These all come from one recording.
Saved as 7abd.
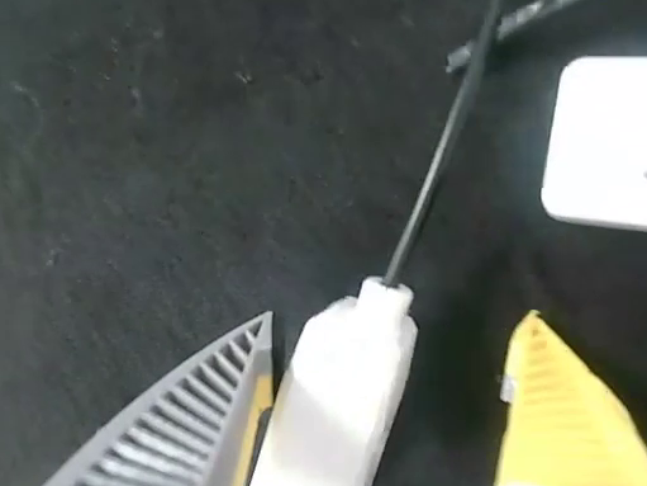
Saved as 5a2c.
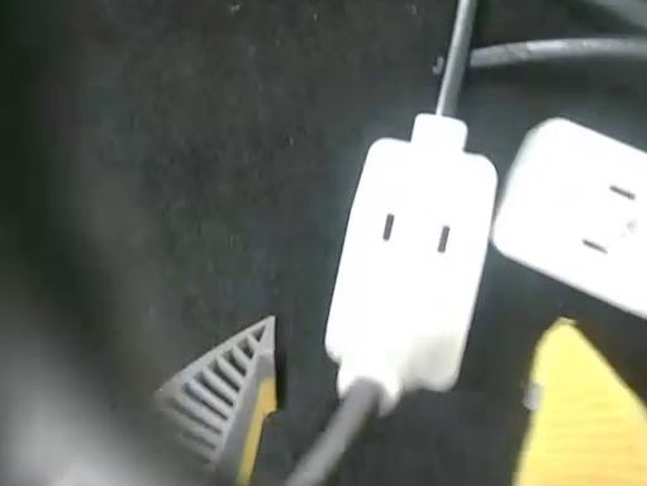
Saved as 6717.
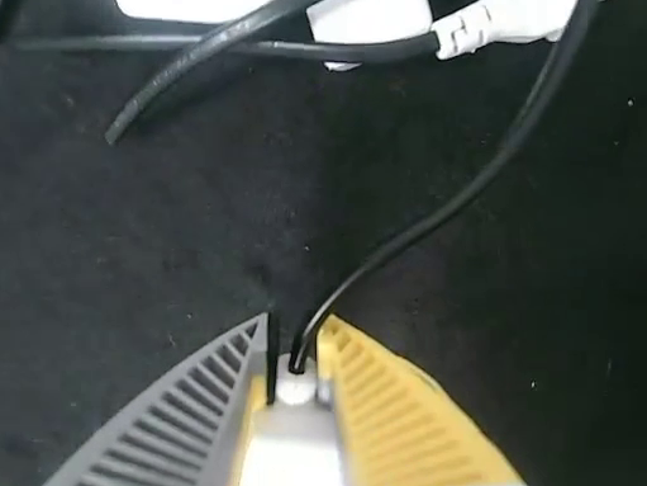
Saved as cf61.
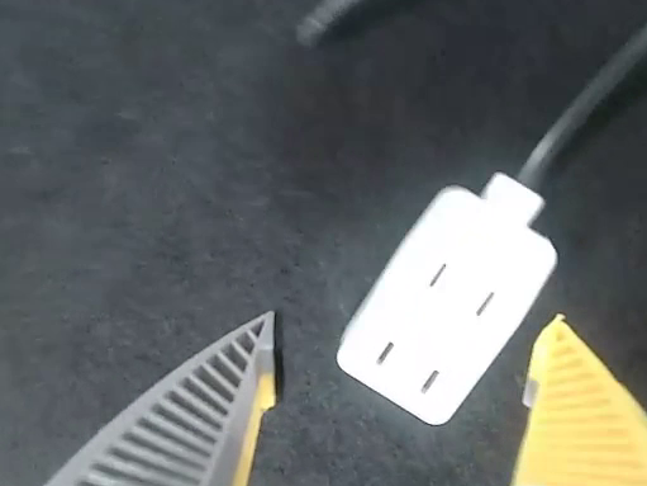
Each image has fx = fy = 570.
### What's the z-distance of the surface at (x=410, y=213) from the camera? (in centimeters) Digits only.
14

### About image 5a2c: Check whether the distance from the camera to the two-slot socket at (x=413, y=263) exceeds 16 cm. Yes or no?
no

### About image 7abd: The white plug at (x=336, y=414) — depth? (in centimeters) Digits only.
11

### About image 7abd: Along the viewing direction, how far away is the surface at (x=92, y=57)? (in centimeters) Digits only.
17

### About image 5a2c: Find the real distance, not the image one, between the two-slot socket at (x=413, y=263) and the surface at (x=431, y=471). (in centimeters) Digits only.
6

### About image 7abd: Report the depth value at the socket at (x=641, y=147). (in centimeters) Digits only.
10

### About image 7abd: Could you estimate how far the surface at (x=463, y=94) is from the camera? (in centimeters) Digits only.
13

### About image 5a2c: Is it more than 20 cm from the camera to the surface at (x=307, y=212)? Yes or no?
no

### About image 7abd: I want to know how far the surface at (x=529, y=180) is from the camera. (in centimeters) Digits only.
13

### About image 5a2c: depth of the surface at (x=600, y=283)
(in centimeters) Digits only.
12

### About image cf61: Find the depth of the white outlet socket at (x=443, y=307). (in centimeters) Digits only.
13

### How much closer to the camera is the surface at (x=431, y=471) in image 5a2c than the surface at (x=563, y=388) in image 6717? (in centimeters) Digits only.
4

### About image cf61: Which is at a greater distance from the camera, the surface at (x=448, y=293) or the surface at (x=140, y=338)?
surface at (x=140, y=338)

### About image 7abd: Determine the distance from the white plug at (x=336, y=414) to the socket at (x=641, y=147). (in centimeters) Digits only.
7

